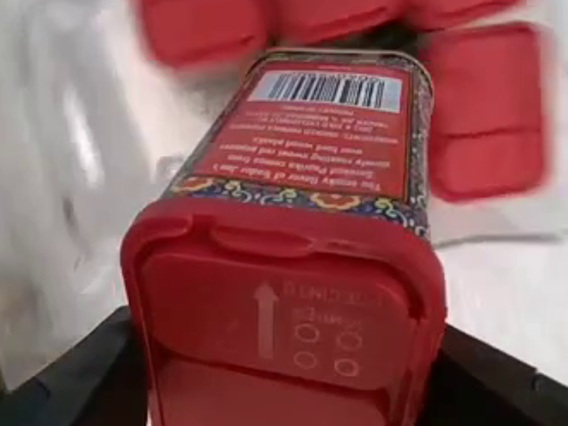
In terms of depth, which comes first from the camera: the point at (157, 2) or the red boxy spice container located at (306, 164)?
When the point at (157, 2) and the red boxy spice container located at (306, 164) are compared by distance to the camera, the closer is the red boxy spice container located at (306, 164).
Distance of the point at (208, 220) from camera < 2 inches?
no
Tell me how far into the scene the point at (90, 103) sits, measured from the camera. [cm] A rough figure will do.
In camera coordinates, the point at (90, 103) has a depth of 29 centimeters.
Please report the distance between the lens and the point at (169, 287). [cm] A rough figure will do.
In camera coordinates, the point at (169, 287) has a depth of 8 centimeters.
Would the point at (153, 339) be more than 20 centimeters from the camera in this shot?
no
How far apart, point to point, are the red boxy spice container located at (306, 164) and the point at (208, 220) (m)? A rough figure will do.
Measured point to point, the red boxy spice container located at (306, 164) and the point at (208, 220) are 0.02 meters apart.
